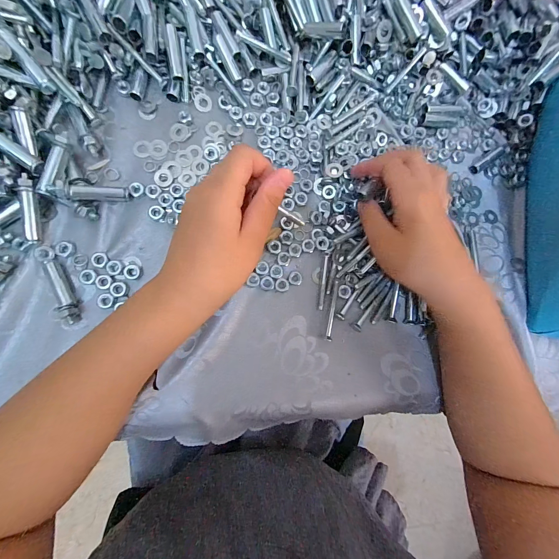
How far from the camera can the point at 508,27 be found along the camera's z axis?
0.900ft

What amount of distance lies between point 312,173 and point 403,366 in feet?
0.695

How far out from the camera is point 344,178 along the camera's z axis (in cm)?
26.8

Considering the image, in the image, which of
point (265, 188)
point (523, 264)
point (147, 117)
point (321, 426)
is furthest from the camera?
point (321, 426)

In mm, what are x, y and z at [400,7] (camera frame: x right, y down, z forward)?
(113, -252, 259)

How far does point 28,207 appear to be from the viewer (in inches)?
8.72

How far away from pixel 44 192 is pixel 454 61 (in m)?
0.412

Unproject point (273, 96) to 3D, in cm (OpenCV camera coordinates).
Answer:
(-0.6, -18.1, 27.7)

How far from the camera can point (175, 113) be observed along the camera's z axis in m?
0.267

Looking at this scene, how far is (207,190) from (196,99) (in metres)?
0.149

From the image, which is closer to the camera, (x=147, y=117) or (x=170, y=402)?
(x=170, y=402)

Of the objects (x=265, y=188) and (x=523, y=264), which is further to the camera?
(x=523, y=264)

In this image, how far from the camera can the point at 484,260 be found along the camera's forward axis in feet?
0.929

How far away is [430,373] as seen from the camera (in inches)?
10.65

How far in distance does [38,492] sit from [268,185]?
25.6 centimetres

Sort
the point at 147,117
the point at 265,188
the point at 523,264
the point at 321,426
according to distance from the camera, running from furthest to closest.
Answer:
the point at 321,426
the point at 523,264
the point at 147,117
the point at 265,188

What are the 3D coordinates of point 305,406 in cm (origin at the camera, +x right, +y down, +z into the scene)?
(2.5, 11.9, 25.3)

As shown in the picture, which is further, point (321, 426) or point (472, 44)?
point (321, 426)

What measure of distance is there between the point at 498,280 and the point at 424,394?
0.139 metres

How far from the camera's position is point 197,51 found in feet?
0.827

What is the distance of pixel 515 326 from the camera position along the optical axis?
269mm

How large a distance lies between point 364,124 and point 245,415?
307 millimetres

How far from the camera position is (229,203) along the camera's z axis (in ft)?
0.583
